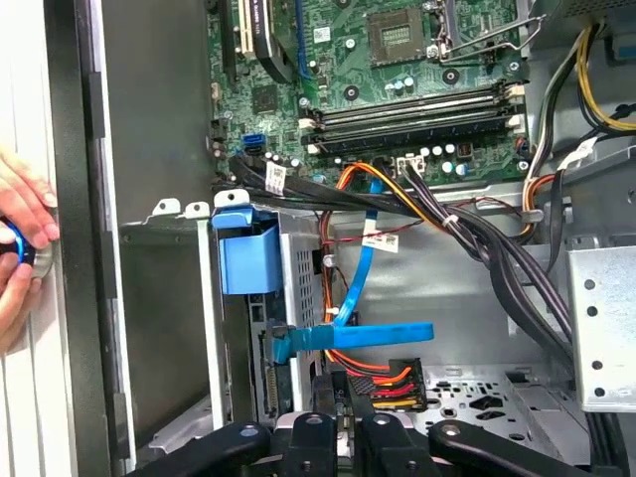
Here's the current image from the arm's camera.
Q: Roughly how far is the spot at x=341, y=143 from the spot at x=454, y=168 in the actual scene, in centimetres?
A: 8.5 cm
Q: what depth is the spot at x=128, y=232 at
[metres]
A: 0.199 m
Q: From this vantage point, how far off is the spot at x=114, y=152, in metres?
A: 0.191 m
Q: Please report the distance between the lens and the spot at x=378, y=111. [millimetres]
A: 297 mm
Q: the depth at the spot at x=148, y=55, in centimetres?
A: 24.5 cm
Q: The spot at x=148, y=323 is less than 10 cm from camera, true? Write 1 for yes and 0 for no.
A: 0
